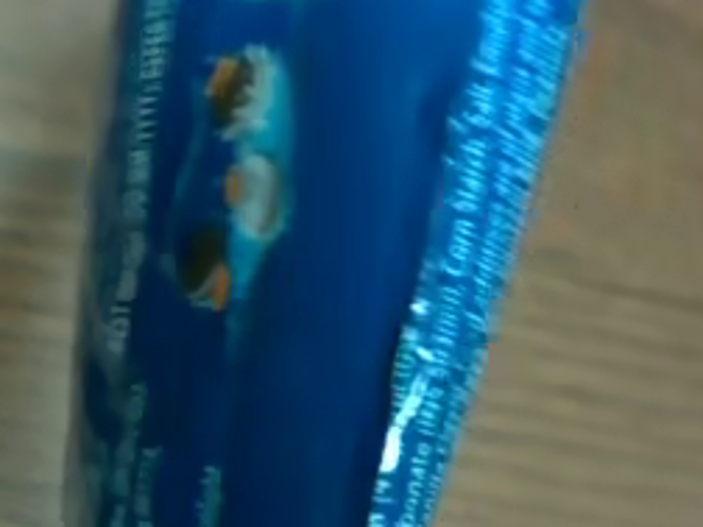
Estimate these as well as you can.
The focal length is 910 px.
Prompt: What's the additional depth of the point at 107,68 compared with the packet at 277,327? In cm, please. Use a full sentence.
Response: Along the optical axis, the point at 107,68 lies beyond the packet at 277,327 by 19.2cm.

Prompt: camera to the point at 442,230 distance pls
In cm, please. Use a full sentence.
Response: The point at 442,230 has a depth from the camera of 6.4cm.

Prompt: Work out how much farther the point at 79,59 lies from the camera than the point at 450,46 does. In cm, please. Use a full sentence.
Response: The extra depth of the point at 79,59 over the point at 450,46 is 18.9cm.

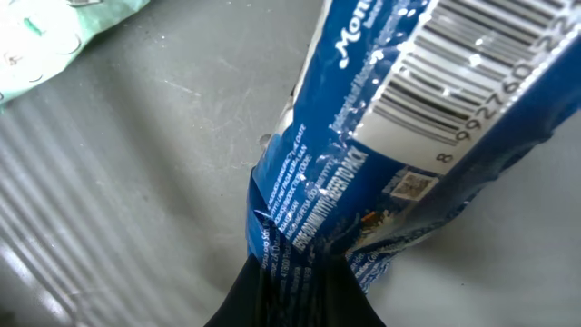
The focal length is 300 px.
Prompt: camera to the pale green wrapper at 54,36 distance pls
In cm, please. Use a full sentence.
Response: The pale green wrapper at 54,36 has a depth from the camera of 6.6cm.

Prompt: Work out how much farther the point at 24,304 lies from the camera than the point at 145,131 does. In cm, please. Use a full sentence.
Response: The extra depth of the point at 24,304 over the point at 145,131 is 6.1cm.

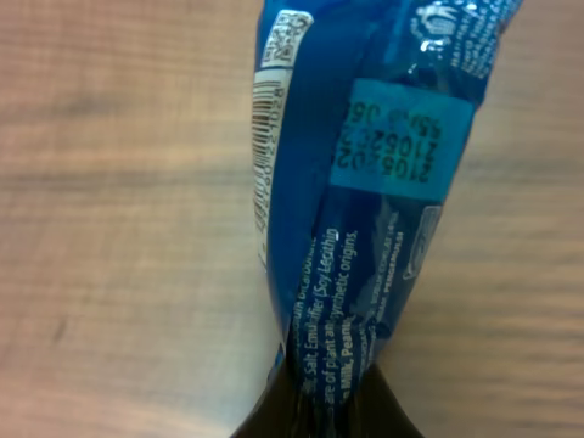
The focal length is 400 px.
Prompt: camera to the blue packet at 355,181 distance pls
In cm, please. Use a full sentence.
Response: The blue packet at 355,181 has a depth from the camera of 6.0cm.

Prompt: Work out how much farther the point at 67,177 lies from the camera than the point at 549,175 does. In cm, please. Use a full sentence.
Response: The extra depth of the point at 67,177 over the point at 549,175 is 2.6cm.

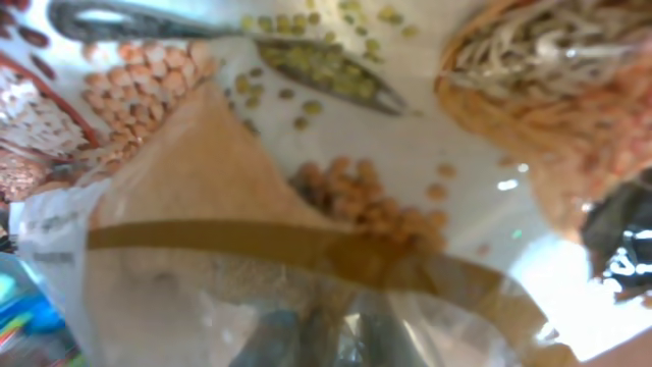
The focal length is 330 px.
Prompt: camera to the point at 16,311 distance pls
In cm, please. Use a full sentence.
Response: The point at 16,311 has a depth from the camera of 40.5cm.

